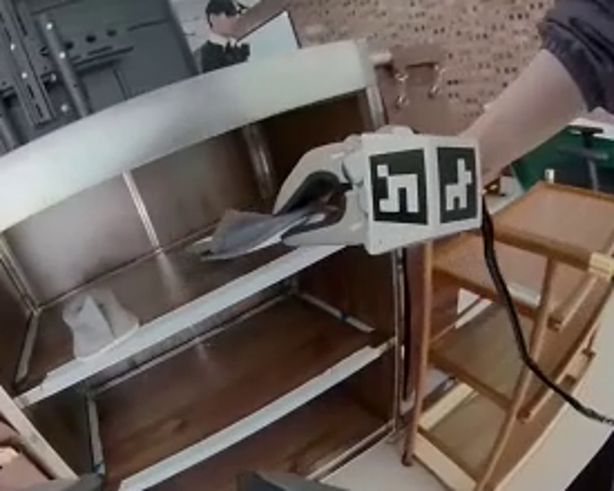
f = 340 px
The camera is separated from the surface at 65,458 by 37.6 centimetres.
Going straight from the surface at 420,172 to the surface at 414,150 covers 1.6 centimetres.
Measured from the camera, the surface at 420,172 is 24.4 centimetres away.
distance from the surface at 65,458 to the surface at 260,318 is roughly 66.4 centimetres
